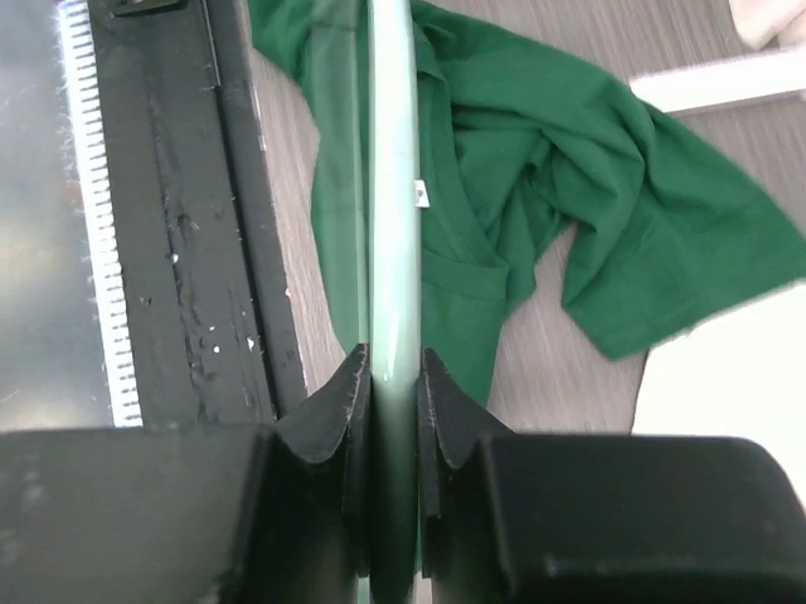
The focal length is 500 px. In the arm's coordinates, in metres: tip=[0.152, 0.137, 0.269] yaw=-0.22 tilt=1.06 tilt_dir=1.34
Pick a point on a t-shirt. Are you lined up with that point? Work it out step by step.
T-shirt: at (538, 144)
Spot straight below the gripper: (395, 360)
Offset right in the image ≈ 0.114 m
Offset up in the image ≈ 0.188 m
Image right, in the arm's axes = (cos(yaw), sin(yaw)) = (cos(-0.22), sin(-0.22)) = (0.976, -0.218)
Image up, in the arm's axes = (-sin(yaw), cos(yaw)) = (0.218, 0.976)
Move = offset right · image right + offset up · image up = 0.114 · (0.976, -0.218) + 0.188 · (0.218, 0.976) = (0.152, 0.159) m
New position = tip + move = (0.152, 0.137) + (0.152, 0.159) = (0.304, 0.296) m
Distance to move = √(0.152² + 0.159²) = 0.220 m
Lined up (within 0.02 m)? 0.220 ≥ 0.02, so no
